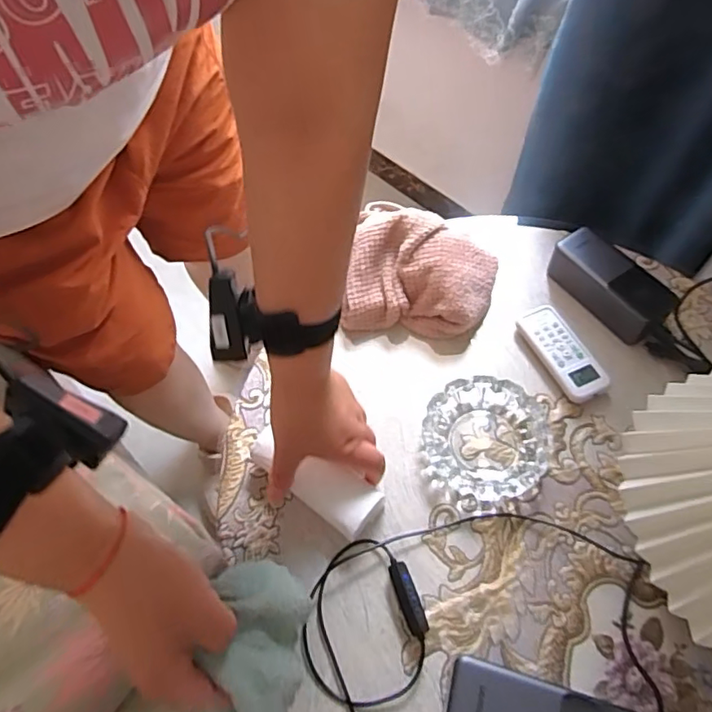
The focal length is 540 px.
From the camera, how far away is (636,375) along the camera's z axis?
58.6 centimetres

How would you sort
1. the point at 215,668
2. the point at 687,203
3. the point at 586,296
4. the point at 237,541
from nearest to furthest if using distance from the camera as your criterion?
the point at 215,668, the point at 237,541, the point at 586,296, the point at 687,203

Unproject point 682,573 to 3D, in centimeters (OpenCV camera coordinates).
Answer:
(19.5, 12.8, 34.3)

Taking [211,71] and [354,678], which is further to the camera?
[211,71]

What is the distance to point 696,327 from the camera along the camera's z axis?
60.1 cm

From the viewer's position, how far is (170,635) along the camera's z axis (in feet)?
1.022

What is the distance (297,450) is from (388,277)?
226 mm

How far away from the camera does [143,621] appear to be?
0.304 m

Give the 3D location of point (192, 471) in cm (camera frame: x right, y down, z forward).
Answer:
(-29.8, 20.3, 101.8)

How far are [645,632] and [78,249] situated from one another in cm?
57.2

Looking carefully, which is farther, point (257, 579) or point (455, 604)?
point (455, 604)

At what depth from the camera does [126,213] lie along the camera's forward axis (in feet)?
1.657

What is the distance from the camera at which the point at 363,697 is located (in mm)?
454

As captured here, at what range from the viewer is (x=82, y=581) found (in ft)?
0.956

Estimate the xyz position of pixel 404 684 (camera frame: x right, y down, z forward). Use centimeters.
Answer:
(3.8, 25.5, 45.9)

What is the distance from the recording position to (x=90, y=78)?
0.689 ft

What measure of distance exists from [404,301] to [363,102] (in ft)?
1.028

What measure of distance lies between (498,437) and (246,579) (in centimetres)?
27.9

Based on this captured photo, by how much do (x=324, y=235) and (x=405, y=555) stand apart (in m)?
0.310

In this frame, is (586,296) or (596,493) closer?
(596,493)

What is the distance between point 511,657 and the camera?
46.2 cm

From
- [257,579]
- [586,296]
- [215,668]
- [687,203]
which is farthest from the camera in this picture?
[687,203]

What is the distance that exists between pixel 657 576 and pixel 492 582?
0.536ft
